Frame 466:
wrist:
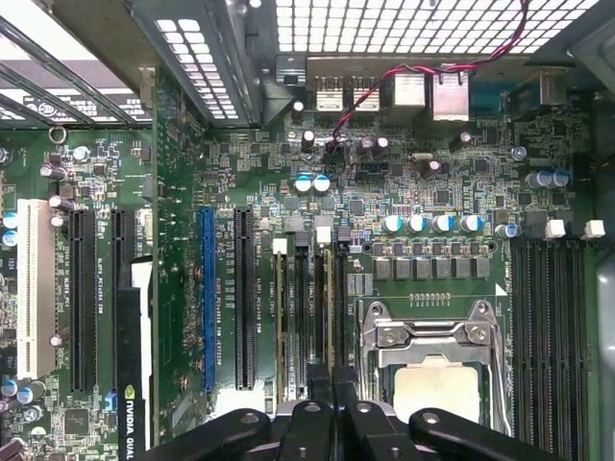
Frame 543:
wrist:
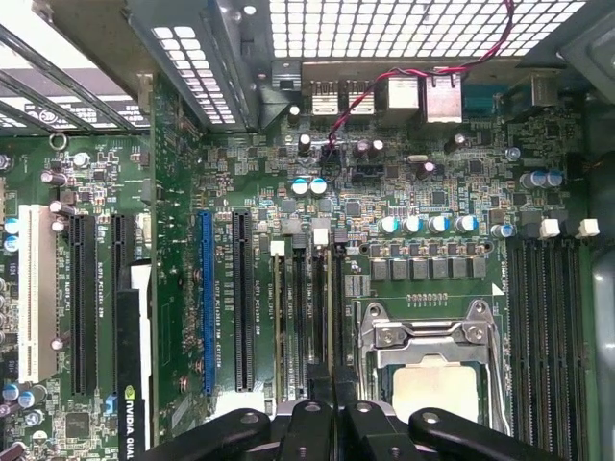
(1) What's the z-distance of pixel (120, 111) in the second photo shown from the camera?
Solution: 0.173 m
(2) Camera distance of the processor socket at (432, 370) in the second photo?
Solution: 0.192 m
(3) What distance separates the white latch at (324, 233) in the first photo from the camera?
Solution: 0.180 m
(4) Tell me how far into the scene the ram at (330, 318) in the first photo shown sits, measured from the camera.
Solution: 0.194 m
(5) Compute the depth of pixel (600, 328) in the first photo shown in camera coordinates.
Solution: 0.201 m
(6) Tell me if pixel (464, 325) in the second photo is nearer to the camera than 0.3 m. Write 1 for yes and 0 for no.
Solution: 1
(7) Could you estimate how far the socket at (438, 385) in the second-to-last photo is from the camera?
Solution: 0.191 m
